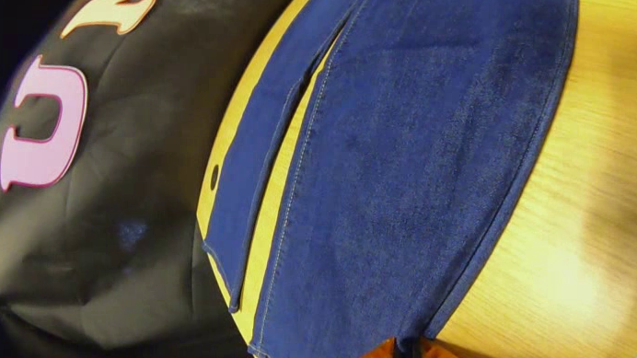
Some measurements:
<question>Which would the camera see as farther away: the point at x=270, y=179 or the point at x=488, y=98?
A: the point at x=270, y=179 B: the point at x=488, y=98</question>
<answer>A</answer>
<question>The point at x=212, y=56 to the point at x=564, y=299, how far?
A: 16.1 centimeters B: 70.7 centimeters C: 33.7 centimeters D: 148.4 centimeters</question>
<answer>B</answer>
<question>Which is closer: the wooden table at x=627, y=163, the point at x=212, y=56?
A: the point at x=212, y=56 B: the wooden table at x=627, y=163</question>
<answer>B</answer>
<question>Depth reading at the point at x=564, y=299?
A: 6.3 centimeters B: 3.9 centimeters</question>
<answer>A</answer>
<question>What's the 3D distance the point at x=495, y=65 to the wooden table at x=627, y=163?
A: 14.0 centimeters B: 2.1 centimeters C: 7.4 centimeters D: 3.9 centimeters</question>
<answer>C</answer>
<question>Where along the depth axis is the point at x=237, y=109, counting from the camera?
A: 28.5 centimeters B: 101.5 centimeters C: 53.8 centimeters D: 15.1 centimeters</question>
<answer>C</answer>
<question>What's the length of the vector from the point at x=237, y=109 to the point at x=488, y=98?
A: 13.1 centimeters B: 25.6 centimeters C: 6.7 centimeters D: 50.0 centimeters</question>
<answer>D</answer>
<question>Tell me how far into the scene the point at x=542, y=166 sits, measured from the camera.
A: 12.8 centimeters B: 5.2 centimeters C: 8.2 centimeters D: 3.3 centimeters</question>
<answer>C</answer>
